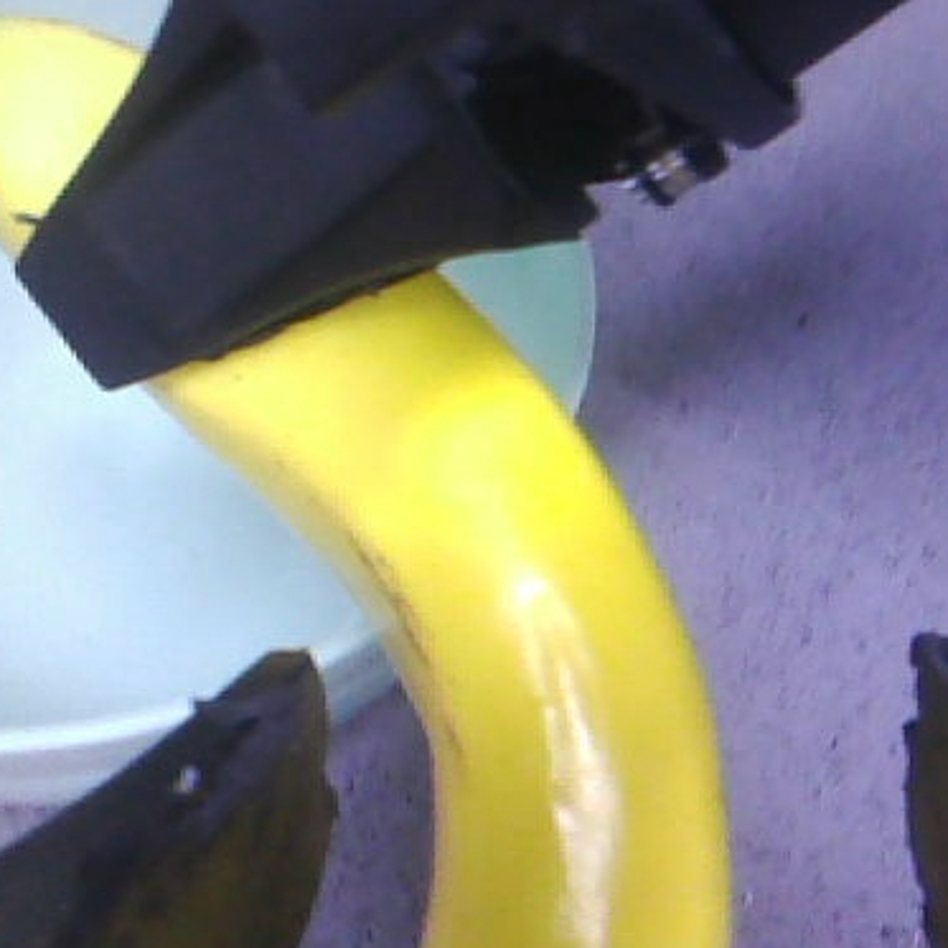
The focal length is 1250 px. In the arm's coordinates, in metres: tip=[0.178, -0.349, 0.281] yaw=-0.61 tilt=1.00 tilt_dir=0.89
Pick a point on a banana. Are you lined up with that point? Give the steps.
Banana: at (542, 641)
Spot straight below the gripper: (571, 885)
Gap right in the image ≈ -0.005 m
Gap up in the image ≈ 0.026 m
Image right, in the arm's axes = (cos(yaw), sin(yaw)) = (cos(-0.61), sin(-0.61)) = (0.820, -0.573)
Image up, in the arm's axes = (-sin(yaw), cos(yaw)) = (0.573, 0.820)
Move = gap right * image right + gap up * image up = -0.005 * (0.820, -0.573) + 0.026 * (0.573, 0.820) = (0.011, 0.024) m
Target = tip + move = (0.178, -0.349) + (0.011, 0.024) = (0.189, -0.325) m
Distance to move = sqrt(0.011^2 + 0.024^2) = 0.026 m
Lined up (within 0.02 m)? 0.026 >= 0.02, so no
